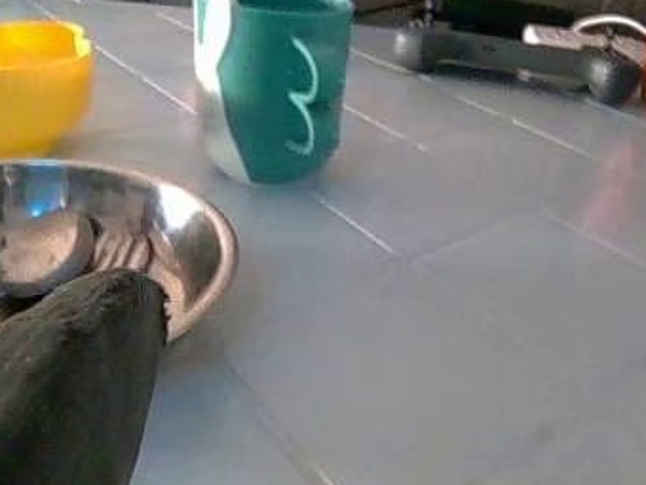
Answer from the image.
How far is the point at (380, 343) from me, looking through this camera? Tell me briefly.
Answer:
About 29.4 centimetres.
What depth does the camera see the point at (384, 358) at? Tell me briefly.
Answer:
Looks like 28.6 centimetres.
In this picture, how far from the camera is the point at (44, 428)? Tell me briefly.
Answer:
Roughly 6.6 centimetres from the viewpoint.
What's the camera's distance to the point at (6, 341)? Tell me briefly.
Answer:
That's 7.5 centimetres.
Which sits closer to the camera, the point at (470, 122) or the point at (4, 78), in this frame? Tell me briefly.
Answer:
It looks like the point at (4, 78) is nearer.
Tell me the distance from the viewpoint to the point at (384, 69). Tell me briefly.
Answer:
66.3 centimetres from the camera.
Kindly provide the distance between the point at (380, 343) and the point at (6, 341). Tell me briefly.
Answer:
Approximately 22.8 centimetres.
